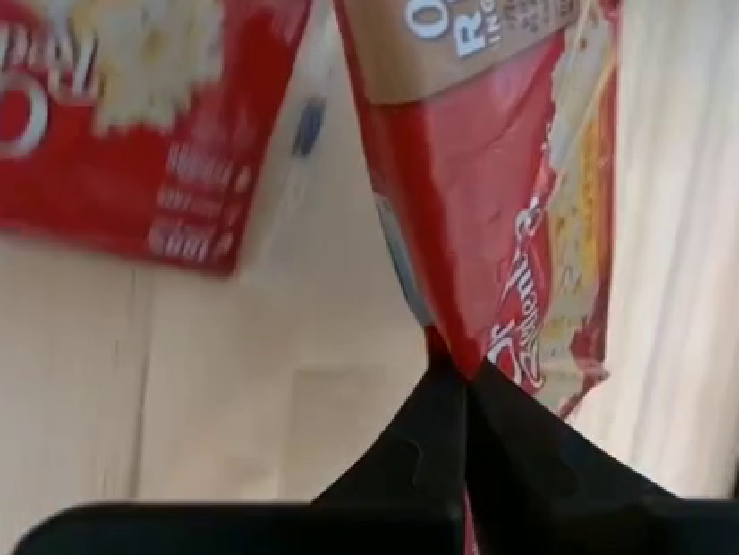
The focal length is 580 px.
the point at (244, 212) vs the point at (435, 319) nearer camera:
The point at (435, 319)
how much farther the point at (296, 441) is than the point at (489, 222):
3.6 inches
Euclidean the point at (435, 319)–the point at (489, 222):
0.7 inches
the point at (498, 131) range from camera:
3.7 inches
